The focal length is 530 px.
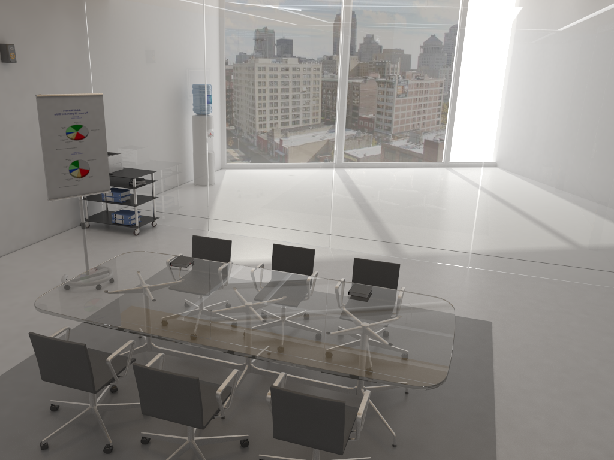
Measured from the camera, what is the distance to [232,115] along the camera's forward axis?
732cm

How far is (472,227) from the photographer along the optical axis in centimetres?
677

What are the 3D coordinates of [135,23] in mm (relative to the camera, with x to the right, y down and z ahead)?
(-2370, -2869, 7363)

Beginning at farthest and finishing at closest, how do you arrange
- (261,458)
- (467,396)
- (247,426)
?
(467,396)
(247,426)
(261,458)

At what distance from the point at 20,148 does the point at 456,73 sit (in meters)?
5.50

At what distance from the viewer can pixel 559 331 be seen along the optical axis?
5.34 m

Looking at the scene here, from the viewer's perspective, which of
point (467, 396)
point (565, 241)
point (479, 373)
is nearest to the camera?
point (467, 396)

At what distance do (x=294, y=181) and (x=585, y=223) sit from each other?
3.67 metres

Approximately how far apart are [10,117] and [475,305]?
5988 millimetres

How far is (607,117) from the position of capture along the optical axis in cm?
596

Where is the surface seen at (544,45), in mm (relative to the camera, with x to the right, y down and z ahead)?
(2654, -2064, 5952)

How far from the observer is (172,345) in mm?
4798

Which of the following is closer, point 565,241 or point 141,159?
point 565,241

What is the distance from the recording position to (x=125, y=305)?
395cm

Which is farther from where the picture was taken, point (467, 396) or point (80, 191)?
point (80, 191)

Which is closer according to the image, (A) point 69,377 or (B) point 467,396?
(A) point 69,377

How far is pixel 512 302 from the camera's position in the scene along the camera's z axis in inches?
234

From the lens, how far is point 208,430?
12.3 feet

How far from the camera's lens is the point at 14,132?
6.66 metres

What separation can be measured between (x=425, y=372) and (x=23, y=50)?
627 centimetres

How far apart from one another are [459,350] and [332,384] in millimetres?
1481

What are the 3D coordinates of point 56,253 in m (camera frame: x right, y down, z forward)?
(-3.25, 0.30, 6.89)

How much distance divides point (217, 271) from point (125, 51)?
4.47 metres
